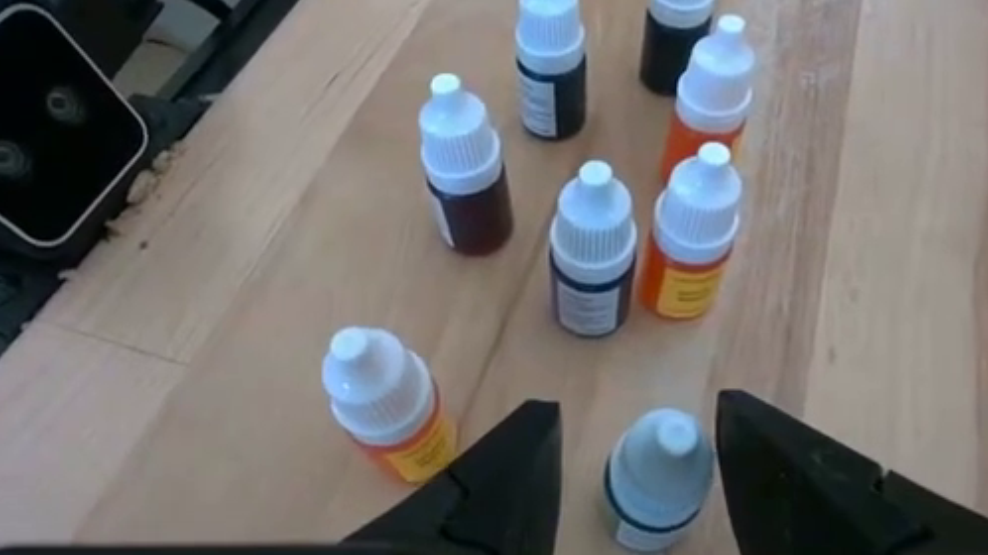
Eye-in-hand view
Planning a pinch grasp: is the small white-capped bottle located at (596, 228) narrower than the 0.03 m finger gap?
Yep
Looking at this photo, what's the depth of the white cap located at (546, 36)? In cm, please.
15.8
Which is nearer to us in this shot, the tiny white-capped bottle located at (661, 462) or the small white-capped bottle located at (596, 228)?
tiny white-capped bottle
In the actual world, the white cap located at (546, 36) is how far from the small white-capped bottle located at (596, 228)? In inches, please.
2.5
